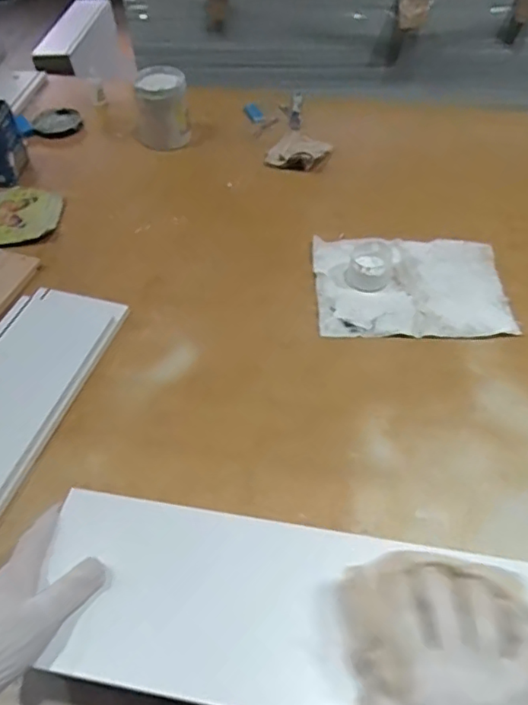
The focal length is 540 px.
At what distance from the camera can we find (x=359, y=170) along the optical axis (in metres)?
1.008

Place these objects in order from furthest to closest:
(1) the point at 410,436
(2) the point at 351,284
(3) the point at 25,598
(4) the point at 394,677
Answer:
(2) the point at 351,284
(1) the point at 410,436
(3) the point at 25,598
(4) the point at 394,677

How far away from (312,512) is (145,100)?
776 mm

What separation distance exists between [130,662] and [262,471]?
0.840 ft

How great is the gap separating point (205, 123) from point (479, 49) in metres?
0.924

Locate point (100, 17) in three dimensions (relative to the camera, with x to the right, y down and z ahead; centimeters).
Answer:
(-64.7, -132.3, 214.6)

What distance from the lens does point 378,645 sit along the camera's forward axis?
0.380 meters

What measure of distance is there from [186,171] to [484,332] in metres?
0.599

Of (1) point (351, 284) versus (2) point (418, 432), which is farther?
(1) point (351, 284)

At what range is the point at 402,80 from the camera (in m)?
1.586

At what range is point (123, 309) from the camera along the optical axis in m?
0.785

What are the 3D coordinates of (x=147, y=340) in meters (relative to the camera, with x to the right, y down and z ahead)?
(-0.161, -0.016, 0.753)

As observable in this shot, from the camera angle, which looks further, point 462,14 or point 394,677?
point 462,14

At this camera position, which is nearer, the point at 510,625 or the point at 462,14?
the point at 510,625

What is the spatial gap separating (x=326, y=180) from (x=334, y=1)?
2.621ft

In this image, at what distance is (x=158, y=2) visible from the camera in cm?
143.5

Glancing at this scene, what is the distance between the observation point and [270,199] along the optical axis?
0.978 m

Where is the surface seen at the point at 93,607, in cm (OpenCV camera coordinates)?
(-13.8, 20.6, 43.9)

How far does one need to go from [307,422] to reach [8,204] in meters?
0.687

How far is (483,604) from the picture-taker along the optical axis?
0.411 metres

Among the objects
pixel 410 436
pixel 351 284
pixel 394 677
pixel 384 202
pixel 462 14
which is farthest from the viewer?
pixel 462 14

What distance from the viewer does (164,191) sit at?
971 millimetres

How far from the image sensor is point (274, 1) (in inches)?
57.70
